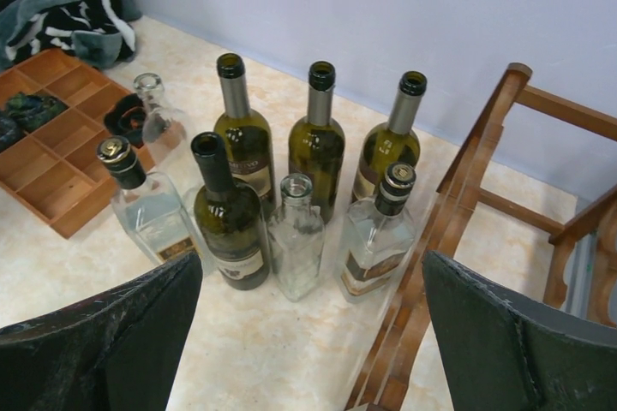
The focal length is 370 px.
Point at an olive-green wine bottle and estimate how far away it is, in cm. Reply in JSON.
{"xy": [317, 134], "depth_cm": 44.1}
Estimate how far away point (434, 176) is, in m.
0.683
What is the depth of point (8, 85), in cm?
69.1
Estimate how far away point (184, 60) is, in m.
0.806
